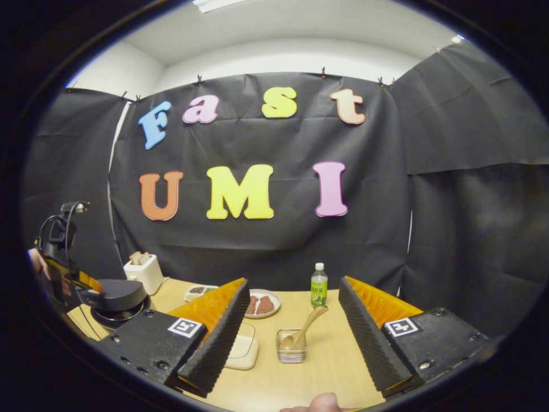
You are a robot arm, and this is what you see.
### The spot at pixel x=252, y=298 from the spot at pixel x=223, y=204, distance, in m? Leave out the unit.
0.546

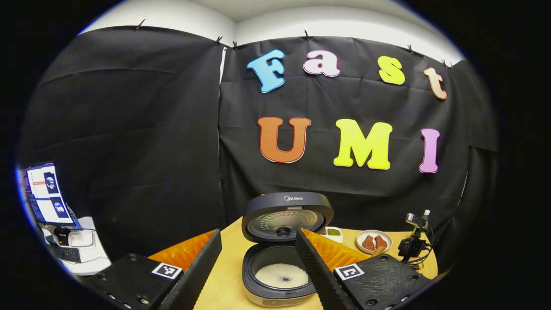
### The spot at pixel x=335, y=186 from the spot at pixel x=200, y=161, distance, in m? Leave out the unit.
0.800

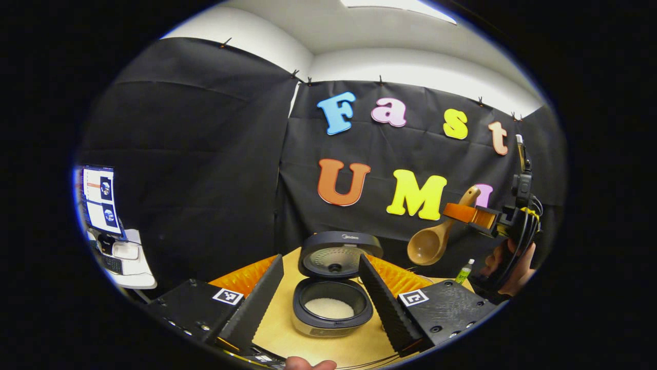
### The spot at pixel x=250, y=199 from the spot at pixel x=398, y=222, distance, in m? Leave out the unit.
0.872

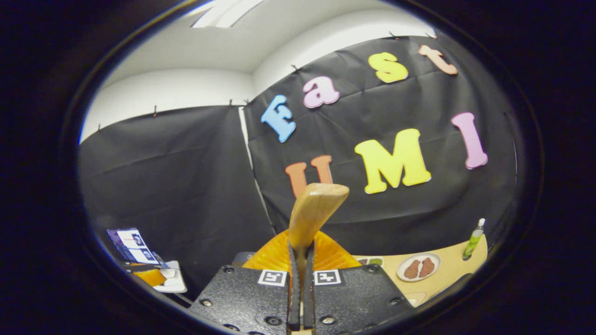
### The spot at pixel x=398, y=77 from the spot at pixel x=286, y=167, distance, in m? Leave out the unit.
0.963

